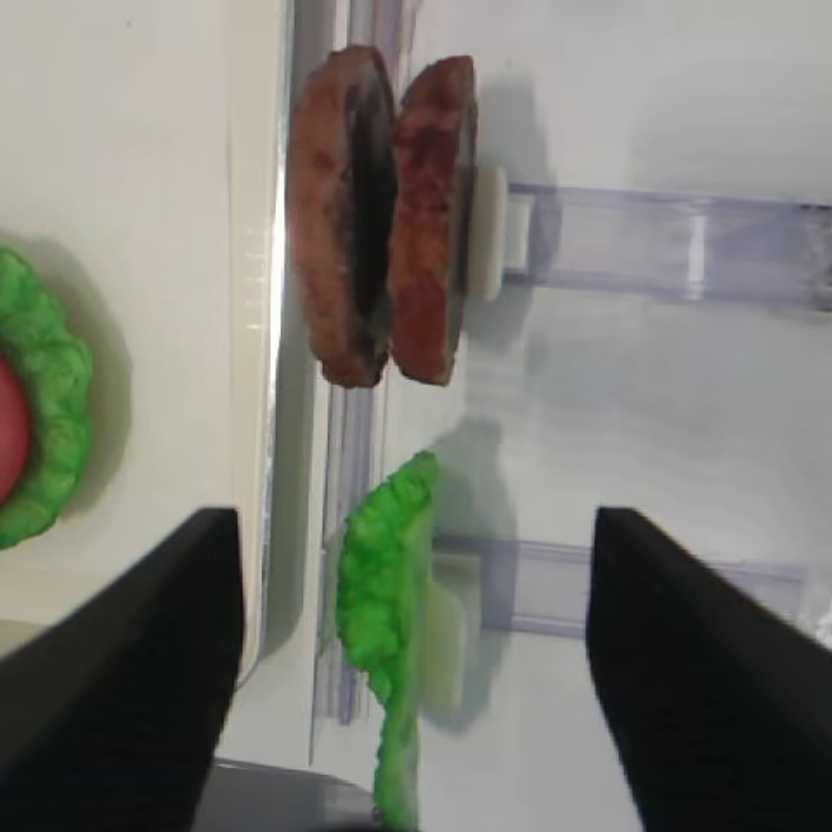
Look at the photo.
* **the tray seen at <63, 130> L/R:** left
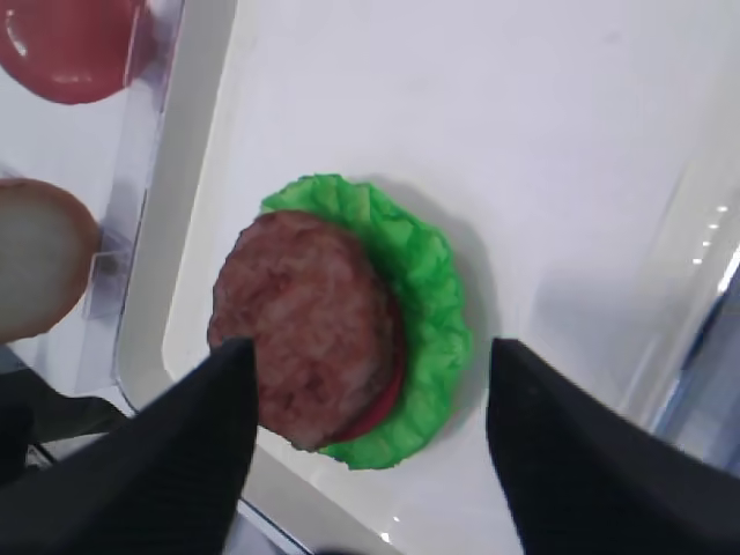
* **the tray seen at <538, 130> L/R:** right
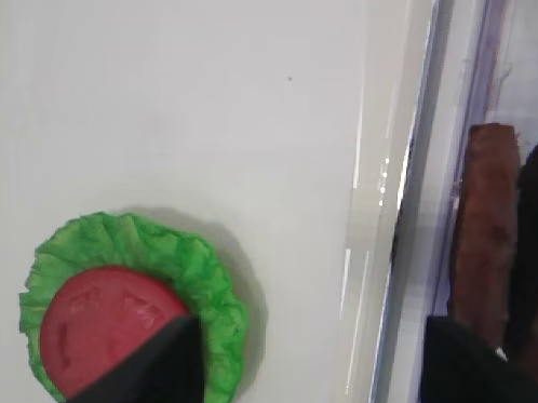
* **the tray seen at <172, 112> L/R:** left
